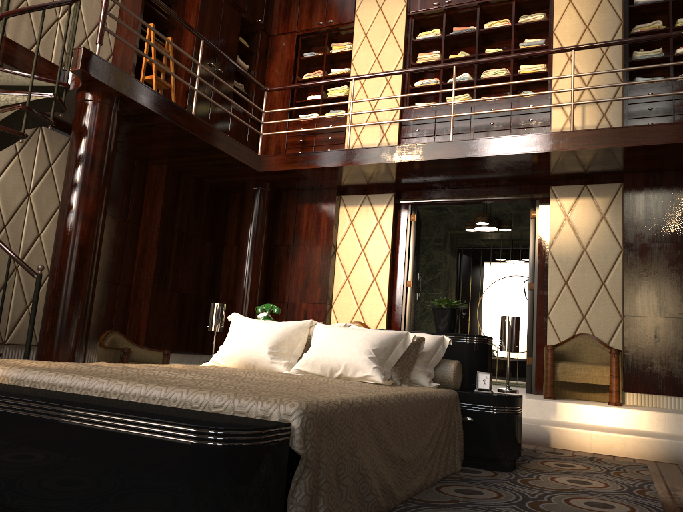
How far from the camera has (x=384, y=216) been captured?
19.7 ft

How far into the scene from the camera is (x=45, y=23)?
483cm

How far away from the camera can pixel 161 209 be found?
5.73 m

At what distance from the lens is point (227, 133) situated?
637 centimetres

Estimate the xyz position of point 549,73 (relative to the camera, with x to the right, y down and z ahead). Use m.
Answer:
(2.00, -1.75, 5.68)

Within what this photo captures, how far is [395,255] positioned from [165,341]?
2435 mm

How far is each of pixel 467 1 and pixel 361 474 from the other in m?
5.61

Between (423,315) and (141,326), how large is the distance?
3.37 m

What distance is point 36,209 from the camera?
4758 mm

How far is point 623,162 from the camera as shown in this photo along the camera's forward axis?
4.79 m

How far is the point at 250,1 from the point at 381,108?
201cm

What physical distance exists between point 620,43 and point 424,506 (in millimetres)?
4101

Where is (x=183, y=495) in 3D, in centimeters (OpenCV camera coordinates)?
(-34, 52, 127)

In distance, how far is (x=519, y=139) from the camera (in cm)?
481

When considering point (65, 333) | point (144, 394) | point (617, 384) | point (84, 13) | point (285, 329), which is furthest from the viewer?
point (84, 13)

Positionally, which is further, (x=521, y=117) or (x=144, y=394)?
(x=521, y=117)

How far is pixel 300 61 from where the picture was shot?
22.8ft

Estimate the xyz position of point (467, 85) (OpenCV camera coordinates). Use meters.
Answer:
(1.30, -1.77, 6.11)

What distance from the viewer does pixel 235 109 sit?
651 centimetres

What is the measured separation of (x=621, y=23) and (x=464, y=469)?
448 centimetres

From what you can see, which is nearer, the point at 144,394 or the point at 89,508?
the point at 89,508

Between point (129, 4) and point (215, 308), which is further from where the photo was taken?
point (129, 4)

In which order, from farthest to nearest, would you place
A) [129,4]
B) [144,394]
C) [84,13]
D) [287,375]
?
[129,4], [84,13], [287,375], [144,394]
